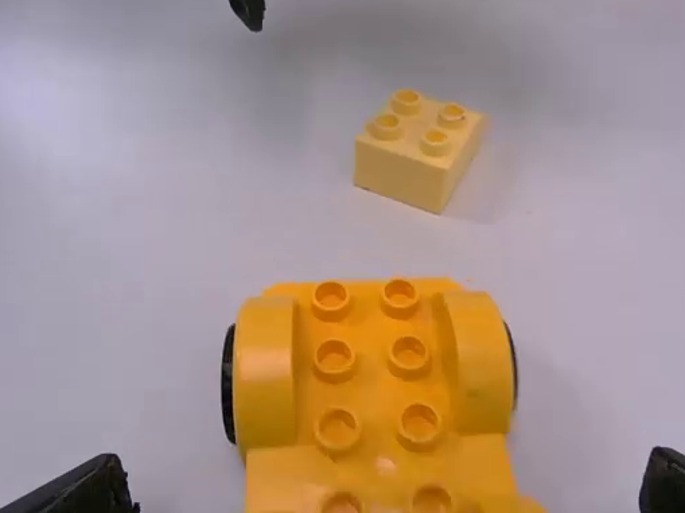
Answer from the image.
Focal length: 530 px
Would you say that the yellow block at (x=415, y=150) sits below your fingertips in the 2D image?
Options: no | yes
no
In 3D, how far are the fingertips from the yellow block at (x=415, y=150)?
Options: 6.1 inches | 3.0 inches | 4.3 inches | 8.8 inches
4.3 inches
